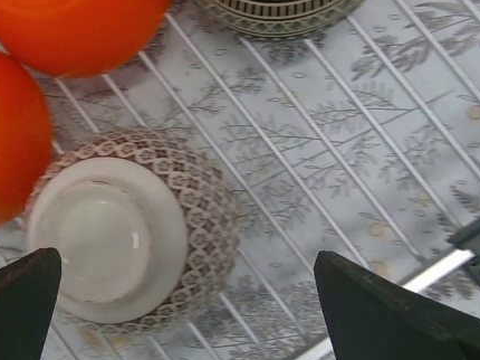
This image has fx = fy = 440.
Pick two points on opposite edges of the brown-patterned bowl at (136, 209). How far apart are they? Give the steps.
Physical size: about 9.3 cm
Edge pixels: (87, 141), (184, 318)
Size in pixels = sqrt((184 - 87)^2 + (318 - 141)^2) = 202 px
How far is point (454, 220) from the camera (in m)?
0.257
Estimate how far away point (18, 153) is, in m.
0.213
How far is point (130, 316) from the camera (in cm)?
19.0
